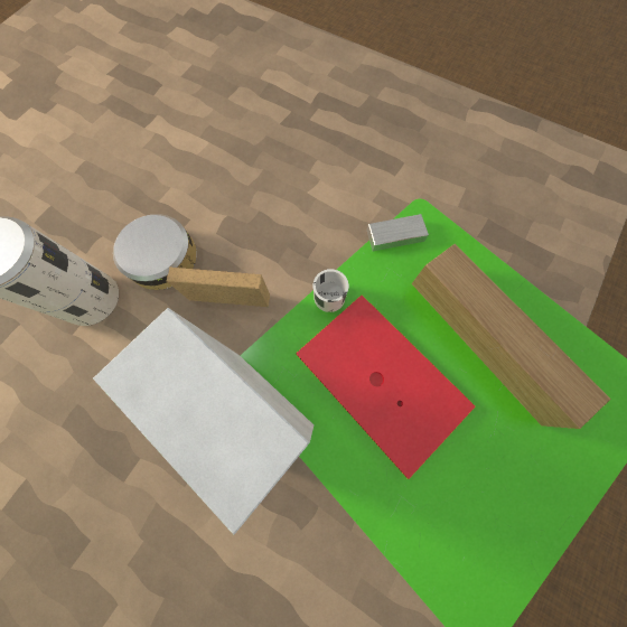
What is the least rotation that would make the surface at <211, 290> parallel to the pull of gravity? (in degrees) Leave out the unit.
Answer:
0
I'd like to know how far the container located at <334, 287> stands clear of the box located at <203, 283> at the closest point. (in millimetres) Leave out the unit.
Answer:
51
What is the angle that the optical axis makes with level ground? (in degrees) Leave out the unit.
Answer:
73
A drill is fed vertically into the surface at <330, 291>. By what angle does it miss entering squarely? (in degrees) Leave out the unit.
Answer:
0
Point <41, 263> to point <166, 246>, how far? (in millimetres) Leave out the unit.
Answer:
111
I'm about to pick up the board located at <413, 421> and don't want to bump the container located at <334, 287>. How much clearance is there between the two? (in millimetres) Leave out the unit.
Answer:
6
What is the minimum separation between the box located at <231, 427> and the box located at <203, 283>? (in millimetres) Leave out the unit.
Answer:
59
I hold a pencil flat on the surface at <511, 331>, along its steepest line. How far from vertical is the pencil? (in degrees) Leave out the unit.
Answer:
90
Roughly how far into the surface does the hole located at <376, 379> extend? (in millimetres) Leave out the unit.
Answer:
7
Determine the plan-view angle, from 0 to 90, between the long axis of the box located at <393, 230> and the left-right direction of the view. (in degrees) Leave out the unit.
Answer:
12
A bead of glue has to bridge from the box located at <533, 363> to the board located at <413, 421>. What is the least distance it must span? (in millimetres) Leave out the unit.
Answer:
43
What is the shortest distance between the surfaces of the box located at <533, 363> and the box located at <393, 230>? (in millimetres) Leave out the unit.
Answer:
33
